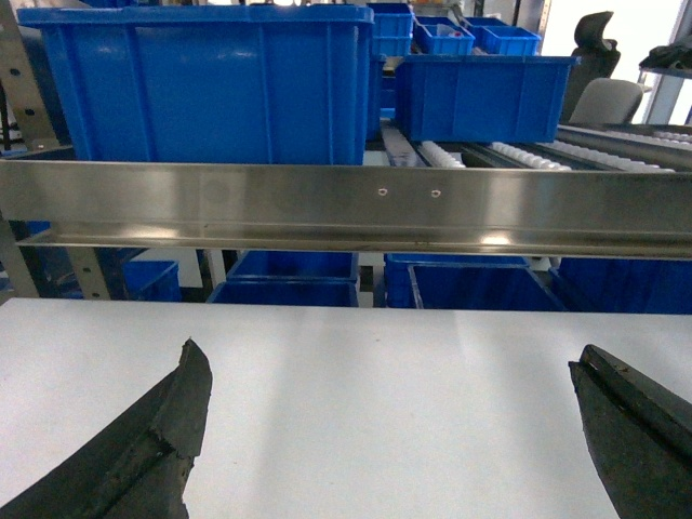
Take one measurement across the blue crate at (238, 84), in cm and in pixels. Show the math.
Actual size ≈ 32.7 cm
Opposite edges: (56, 84), (367, 84)
Size in the image = 367 - 56 = 311 px
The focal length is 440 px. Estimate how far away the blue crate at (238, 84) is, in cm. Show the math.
Depth = focal length · actual size / size in the image = 440 · 32.7 / 311 = 46.3 cm
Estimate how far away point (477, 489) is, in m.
0.355
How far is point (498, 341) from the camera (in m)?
0.513
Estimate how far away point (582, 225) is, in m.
0.500
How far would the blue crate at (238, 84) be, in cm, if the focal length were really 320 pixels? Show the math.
Depth = focal length · actual size / size in the image = 320 · 32.7 / 311 = 33.6 cm
